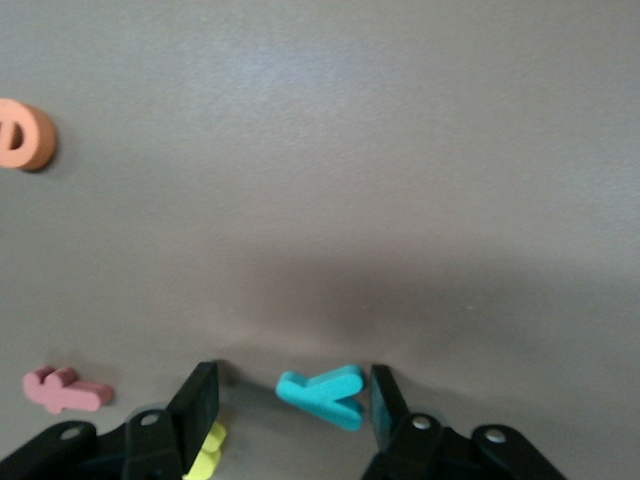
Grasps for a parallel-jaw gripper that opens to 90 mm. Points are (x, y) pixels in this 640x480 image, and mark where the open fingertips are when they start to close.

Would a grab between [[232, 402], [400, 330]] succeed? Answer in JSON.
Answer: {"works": false, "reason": "slips"}

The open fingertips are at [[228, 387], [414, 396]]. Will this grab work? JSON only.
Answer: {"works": true}

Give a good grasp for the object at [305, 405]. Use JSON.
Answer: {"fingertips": [[245, 423], [409, 346]]}

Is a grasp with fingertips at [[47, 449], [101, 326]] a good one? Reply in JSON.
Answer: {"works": true}

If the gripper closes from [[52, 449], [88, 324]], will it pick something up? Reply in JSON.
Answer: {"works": true}

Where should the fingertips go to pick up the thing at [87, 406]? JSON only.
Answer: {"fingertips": [[59, 426], [84, 350]]}

